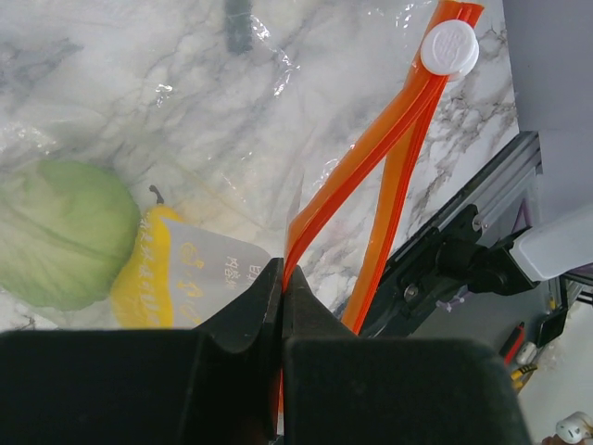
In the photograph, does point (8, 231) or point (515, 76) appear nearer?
point (8, 231)

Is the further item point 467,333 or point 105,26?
point 467,333

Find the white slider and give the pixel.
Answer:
(449, 46)

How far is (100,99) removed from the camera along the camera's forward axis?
0.926 ft

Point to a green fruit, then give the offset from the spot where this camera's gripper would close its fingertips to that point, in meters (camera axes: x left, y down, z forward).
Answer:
(59,232), offset (0.165, -0.015, 0.108)

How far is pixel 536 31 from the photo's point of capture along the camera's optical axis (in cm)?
55.5

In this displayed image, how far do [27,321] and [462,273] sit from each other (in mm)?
511

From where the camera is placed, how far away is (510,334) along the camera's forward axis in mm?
793

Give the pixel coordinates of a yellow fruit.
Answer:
(153, 279)

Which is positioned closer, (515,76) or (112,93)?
(112,93)

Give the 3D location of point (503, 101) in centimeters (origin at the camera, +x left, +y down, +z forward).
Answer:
(-33.7, -20.7, 59.2)

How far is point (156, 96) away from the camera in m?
0.30

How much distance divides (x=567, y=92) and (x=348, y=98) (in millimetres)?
420

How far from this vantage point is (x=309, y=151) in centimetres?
40.2

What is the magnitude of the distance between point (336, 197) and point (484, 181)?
577 millimetres

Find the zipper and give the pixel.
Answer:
(371, 167)

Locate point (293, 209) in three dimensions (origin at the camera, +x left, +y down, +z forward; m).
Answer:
(0.006, -0.020, 0.405)

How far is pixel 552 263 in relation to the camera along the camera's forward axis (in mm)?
433

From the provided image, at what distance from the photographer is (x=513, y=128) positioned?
0.63 metres

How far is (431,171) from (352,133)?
16.4cm

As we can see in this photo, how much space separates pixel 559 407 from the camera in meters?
2.21
